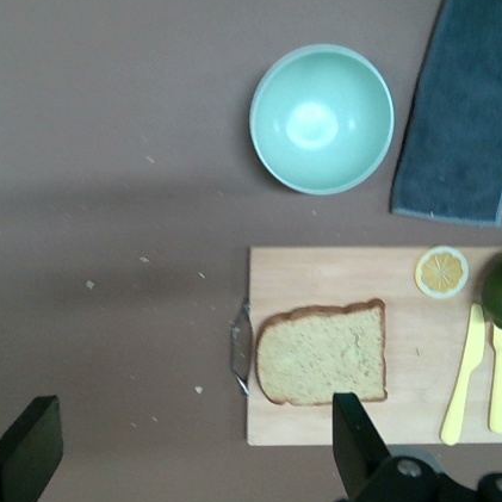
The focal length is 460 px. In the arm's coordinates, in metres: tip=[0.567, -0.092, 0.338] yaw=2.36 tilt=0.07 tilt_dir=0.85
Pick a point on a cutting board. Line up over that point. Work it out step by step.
Cutting board: at (290, 278)
Where the gripper would land: (213, 230)
Offset right in the image ≈ 0.083 m
Offset up in the image ≈ -0.052 m
Image right, in the arm's axes = (cos(yaw), sin(yaw)) = (cos(2.36), sin(2.36)) = (-0.710, 0.704)
Image up, in the arm's axes = (-sin(yaw), cos(yaw)) = (-0.704, -0.710)
Move = offset right × image right + offset up × image up = 0.083 × (-0.710, 0.704) + (-0.052) × (-0.704, -0.710) = (-0.022, 0.095) m
Goal = tip + move = (0.567, -0.092) + (-0.022, 0.095) = (0.545, 0.003) m
Length of the move = √((-0.022)² + 0.095²) = 0.098 m
Already lined up (within 0.02 m)? 0.098 ≥ 0.02, so no
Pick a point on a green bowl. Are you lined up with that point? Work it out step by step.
Green bowl: at (322, 115)
Where the gripper would land: (213, 230)
Offset right in the image ≈ 0.113 m
Offset up in the image ≈ 0.119 m
Image right, in the arm's axes = (cos(yaw), sin(yaw)) = (cos(2.36), sin(2.36)) = (-0.710, 0.704)
Image up, in the arm's axes = (-sin(yaw), cos(yaw)) = (-0.704, -0.710)
Move = offset right × image right + offset up × image up = 0.113 × (-0.710, 0.704) + 0.119 × (-0.704, -0.710) = (-0.164, -0.005) m
Goal = tip + move = (0.567, -0.092) + (-0.164, -0.005) = (0.403, -0.097) m
Length of the move = √((-0.164)² + (-0.005)²) = 0.164 m
Lined up (within 0.02 m)? 0.164 ≥ 0.02, so no
